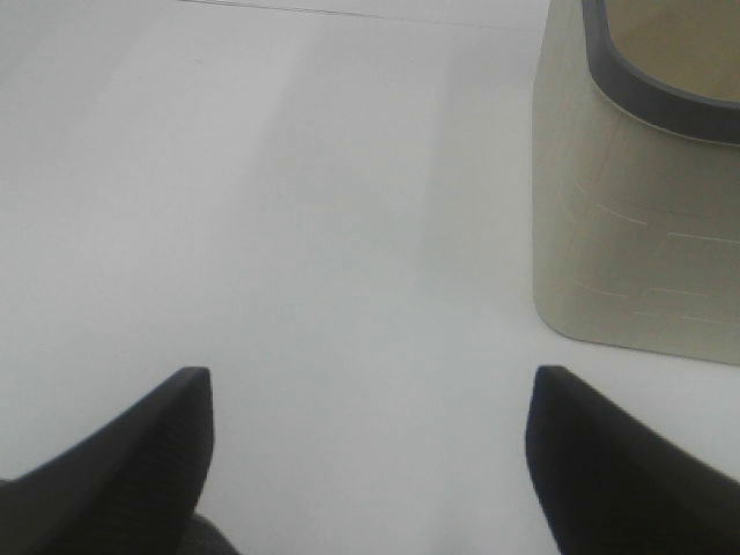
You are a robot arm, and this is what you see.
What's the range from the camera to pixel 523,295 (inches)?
Approximately 17.0 in
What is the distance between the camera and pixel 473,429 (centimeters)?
Approximately 36.6 cm
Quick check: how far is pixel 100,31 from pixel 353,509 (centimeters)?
Approximately 58.4 cm
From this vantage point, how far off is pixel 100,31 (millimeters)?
Approximately 651 mm
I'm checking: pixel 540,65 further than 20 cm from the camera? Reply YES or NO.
YES
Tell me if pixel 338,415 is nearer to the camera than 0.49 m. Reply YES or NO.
YES
